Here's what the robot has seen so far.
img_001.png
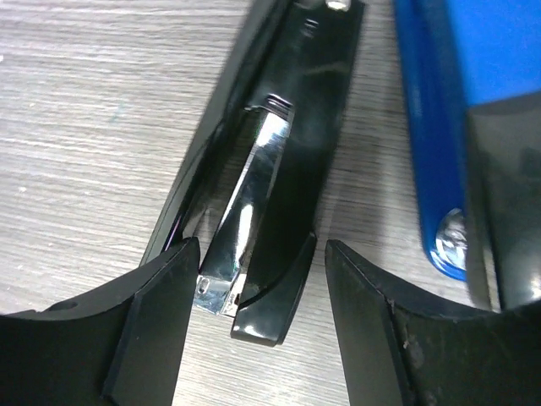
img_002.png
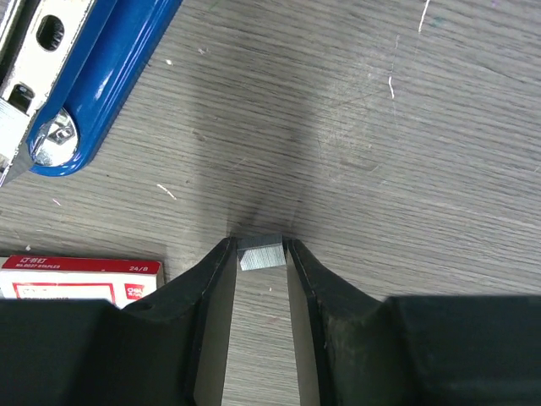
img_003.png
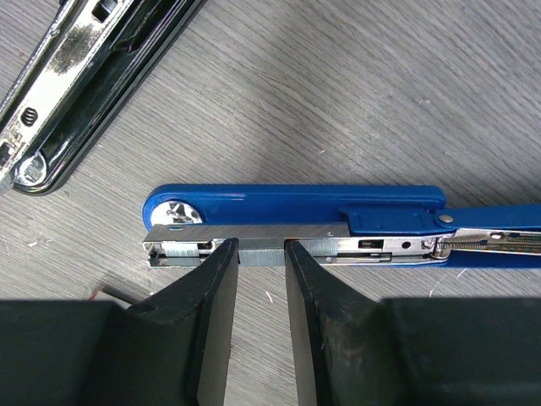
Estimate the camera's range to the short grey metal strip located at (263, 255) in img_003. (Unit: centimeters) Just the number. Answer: 15
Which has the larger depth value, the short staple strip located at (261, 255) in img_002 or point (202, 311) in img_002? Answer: short staple strip located at (261, 255) in img_002
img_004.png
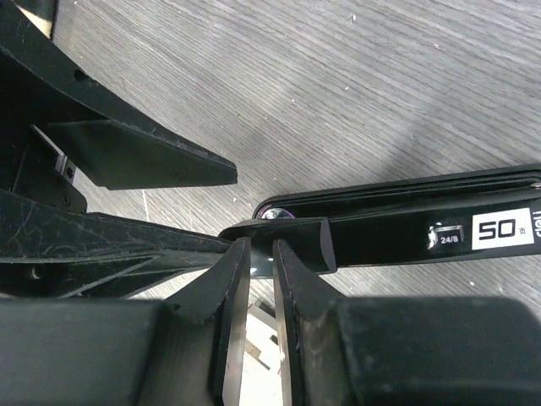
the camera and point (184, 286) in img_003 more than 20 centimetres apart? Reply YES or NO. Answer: NO
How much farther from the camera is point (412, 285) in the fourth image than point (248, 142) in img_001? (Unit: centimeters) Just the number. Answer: 5
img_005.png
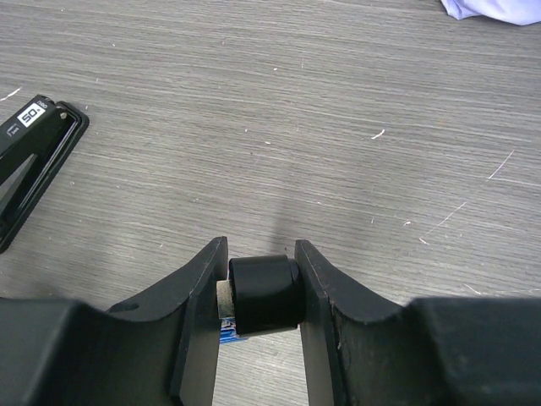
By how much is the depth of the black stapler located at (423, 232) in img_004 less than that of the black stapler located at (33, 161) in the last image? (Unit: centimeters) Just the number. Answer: 16
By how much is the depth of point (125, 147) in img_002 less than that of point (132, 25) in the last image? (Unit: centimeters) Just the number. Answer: 18
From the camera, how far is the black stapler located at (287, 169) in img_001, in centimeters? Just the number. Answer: 13
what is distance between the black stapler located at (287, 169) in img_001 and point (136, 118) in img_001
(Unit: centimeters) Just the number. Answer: 9
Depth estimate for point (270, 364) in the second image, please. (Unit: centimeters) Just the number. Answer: 20
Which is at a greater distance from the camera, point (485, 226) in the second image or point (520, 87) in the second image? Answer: point (485, 226) in the second image
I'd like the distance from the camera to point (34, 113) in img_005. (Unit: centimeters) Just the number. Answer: 26
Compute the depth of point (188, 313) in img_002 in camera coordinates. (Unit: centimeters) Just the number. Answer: 7
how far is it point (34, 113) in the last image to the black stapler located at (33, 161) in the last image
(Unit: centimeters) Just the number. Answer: 4
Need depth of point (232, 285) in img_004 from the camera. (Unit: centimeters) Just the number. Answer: 9
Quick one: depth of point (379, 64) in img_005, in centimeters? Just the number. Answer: 27
